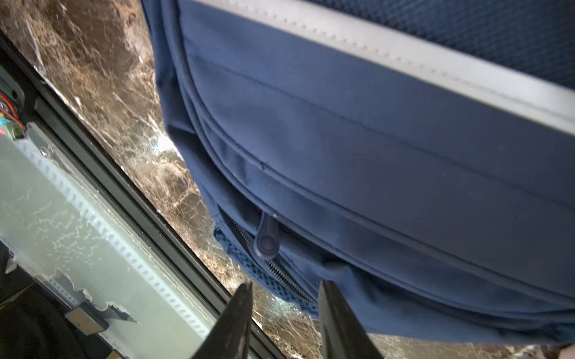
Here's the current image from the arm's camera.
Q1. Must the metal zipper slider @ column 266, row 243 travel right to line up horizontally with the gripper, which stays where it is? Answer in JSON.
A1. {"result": true}

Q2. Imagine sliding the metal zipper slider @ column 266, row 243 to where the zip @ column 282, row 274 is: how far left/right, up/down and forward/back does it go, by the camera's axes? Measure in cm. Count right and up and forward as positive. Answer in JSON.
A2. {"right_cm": 0.8, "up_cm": -2.7, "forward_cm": 2.5}

